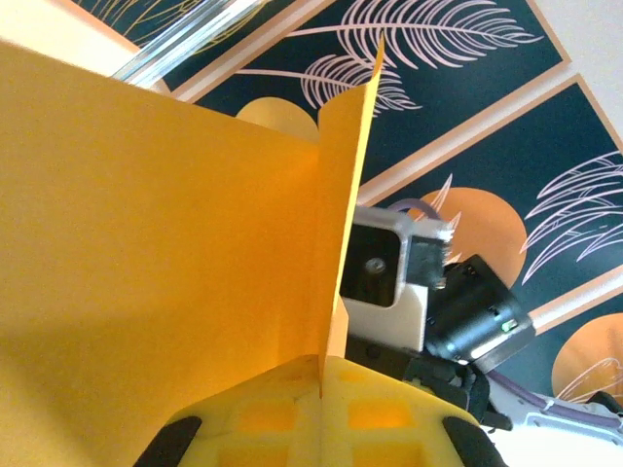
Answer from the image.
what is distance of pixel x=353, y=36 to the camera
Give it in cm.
About 69.3 centimetres from the camera.
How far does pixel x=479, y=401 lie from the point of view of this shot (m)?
About 0.274 metres from the camera.
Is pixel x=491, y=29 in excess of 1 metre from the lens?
No.
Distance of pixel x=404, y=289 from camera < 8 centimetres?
No.
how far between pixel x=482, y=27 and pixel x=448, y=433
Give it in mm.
I'd say 762 millimetres.
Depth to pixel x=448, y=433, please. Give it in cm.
Its depth is about 6.0 centimetres.
